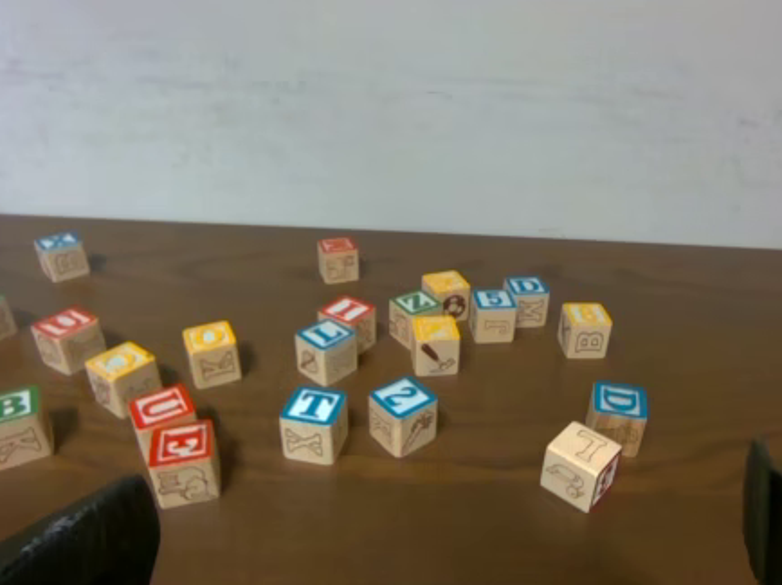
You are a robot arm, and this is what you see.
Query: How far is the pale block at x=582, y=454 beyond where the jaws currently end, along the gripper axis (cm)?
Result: about 17.7 centimeters
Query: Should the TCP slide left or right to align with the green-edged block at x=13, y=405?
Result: left
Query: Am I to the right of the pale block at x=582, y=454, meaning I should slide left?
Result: nope
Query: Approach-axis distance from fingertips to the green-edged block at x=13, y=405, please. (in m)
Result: about 0.193 meters
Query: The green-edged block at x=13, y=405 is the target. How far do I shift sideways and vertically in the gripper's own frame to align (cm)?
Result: 23.7 centimeters left / 10.4 centimeters down
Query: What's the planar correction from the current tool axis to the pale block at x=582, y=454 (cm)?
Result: 7.0 centimeters right / 12.2 centimeters down
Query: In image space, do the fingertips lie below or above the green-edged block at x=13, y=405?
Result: below
